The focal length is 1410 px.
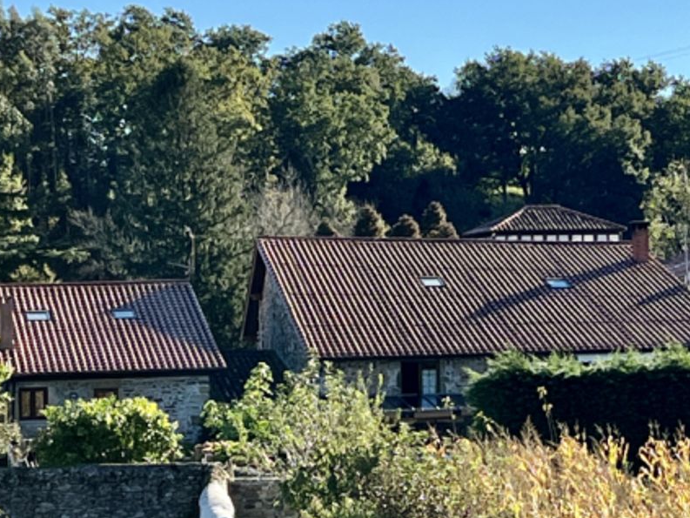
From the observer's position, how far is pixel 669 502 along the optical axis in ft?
35.9

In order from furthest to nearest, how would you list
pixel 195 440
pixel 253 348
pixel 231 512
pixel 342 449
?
pixel 253 348, pixel 195 440, pixel 231 512, pixel 342 449

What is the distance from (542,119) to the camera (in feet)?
217

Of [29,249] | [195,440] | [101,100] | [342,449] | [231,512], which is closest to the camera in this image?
[342,449]

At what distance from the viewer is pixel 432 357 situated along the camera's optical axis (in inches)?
1224

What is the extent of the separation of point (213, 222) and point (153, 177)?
117 inches

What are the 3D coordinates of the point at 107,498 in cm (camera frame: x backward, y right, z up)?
(-1965, -328, -332)

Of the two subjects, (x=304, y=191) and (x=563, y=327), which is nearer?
(x=563, y=327)

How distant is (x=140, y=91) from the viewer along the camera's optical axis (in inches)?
2193

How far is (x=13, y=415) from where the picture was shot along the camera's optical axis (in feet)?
99.7

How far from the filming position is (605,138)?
211ft

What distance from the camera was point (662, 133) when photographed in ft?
218

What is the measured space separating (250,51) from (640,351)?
134 feet

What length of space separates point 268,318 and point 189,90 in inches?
807

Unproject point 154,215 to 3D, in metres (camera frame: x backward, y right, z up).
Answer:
(-52.32, -6.96, 1.58)

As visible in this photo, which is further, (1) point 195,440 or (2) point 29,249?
(2) point 29,249

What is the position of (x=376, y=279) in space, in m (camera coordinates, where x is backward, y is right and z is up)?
(-33.93, 0.76, -0.51)

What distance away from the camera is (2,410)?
22.9 m

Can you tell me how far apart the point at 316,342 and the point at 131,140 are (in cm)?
2580

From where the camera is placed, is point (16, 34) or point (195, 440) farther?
point (16, 34)

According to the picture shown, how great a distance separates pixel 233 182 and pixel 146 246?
413 centimetres

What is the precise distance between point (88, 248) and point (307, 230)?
352 inches

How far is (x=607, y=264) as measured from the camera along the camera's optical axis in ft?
116
